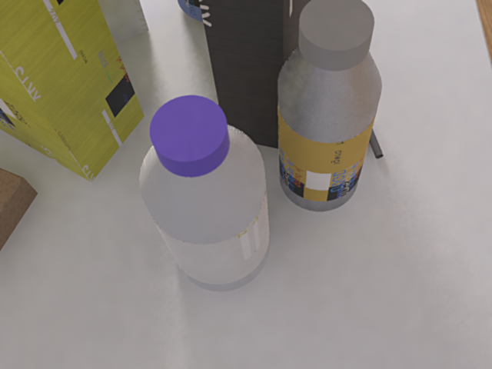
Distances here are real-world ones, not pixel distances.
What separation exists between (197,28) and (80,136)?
134mm

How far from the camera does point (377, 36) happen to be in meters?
0.396

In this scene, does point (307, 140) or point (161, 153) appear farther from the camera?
point (307, 140)

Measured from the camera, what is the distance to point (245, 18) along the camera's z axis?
26.0cm

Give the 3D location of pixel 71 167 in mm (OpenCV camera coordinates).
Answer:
(-109, -10, 356)

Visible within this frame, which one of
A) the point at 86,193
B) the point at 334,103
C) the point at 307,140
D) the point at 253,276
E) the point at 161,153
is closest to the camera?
the point at 161,153

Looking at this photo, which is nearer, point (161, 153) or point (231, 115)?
point (161, 153)

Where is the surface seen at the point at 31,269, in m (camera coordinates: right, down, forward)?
(-0.127, 0.050, 0.336)

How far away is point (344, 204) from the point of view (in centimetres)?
34.2

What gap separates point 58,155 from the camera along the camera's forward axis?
0.349 metres

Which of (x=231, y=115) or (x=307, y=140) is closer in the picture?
(x=307, y=140)

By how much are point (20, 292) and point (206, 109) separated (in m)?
0.184

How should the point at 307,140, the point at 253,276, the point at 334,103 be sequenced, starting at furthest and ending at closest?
the point at 253,276
the point at 307,140
the point at 334,103

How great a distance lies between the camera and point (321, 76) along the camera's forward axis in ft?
0.785

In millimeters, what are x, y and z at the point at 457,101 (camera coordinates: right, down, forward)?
(138, -54, 369)

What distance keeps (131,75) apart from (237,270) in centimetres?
17.3

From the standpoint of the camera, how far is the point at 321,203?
330 millimetres

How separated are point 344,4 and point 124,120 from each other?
0.575ft

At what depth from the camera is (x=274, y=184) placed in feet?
1.152

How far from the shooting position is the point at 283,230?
0.337m

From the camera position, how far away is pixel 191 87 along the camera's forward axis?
0.387m

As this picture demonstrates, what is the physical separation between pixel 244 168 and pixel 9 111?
0.163 m
